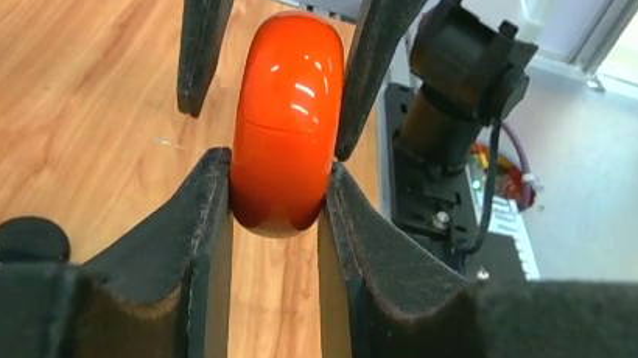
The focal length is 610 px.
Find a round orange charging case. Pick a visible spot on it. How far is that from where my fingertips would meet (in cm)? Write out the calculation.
Where the fingertips would meet: at (277, 168), depth: about 14.9 cm
Round orange charging case: at (293, 78), depth: about 11.6 cm
Forward = object depth - fingertip depth = 11.6 - 14.9 = -3.3 cm
Right of the fingertips: about 0.3 cm
Down from the fingertips: about -2.1 cm
Straight-line distance = sqrt(forward^2 + right^2 + down^2) = sqrt((-3.3)^2 + 0.3^2 + (-2.1)^2) = 3.9 cm
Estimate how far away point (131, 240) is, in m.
0.091
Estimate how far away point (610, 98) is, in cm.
75.9
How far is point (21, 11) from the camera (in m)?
0.562
